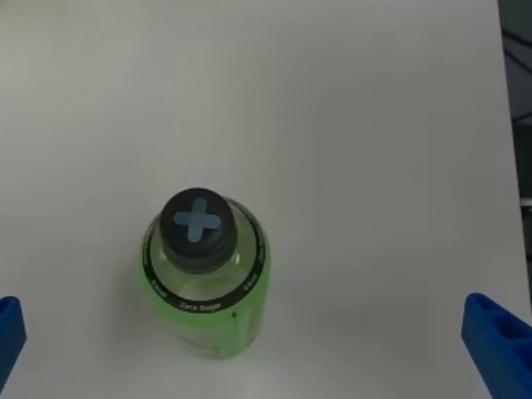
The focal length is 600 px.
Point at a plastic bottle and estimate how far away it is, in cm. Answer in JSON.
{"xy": [204, 269], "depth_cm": 24.3}
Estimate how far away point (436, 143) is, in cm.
48.1
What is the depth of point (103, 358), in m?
0.408
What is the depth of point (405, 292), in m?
0.428
